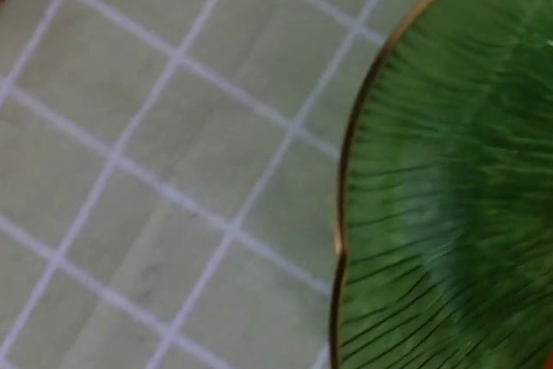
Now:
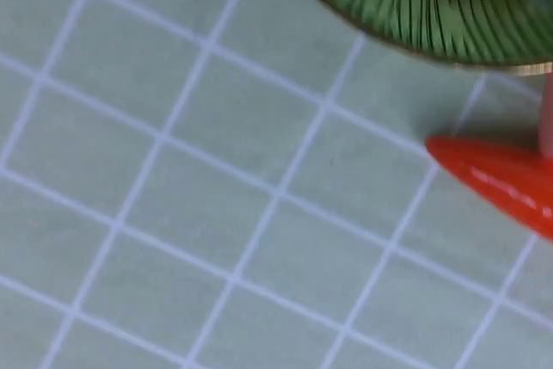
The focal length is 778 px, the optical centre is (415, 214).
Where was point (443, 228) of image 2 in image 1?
out of view
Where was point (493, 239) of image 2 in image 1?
out of view
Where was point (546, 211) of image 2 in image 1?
out of view
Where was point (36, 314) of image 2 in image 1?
out of view
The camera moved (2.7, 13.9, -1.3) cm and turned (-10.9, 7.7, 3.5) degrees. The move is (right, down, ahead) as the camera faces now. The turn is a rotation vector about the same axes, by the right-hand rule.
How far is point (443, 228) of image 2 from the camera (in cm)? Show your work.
Match in image 1: out of view, so can't triangulate
Depth ≈ 30.1 cm
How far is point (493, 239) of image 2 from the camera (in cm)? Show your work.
Match in image 1: out of view, so can't triangulate
Depth ≈ 30.3 cm
